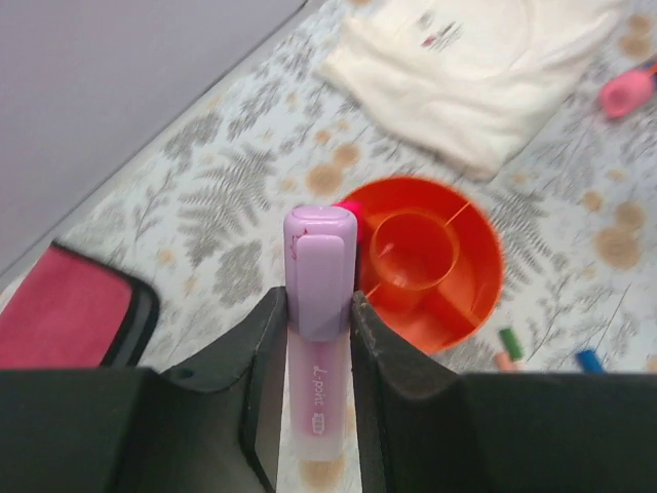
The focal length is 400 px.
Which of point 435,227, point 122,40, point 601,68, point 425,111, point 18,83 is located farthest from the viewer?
point 601,68

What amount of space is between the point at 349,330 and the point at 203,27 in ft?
1.487

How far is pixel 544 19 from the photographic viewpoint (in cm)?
49.2

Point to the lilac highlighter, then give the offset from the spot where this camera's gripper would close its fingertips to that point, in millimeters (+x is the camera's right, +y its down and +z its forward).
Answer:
(320, 338), offset (1, 13, -7)

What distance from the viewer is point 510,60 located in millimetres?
475

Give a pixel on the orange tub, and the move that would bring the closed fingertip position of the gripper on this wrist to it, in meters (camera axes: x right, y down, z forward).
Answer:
(471, 295), offset (0.129, 0.020, 0.190)

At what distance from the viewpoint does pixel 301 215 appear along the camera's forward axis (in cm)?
13.1

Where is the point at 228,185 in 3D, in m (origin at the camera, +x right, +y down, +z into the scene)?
(-0.105, -0.074, 0.459)

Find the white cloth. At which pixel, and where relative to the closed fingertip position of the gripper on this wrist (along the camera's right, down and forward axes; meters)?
(482, 71), offset (0.193, -0.229, 0.322)

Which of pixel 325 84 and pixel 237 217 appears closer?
pixel 237 217

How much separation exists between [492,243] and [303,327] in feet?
0.785

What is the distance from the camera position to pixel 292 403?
171mm

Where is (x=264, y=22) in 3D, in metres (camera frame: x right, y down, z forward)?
(-0.075, -0.305, 0.534)

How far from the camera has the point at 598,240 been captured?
0.415 m

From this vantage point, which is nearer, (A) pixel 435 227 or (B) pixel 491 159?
(A) pixel 435 227

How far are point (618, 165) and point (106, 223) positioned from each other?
57.7 centimetres

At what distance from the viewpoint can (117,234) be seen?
0.444 meters

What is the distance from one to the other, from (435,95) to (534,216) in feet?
0.561

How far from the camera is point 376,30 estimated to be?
1.570ft

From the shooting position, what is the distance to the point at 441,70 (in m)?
0.467
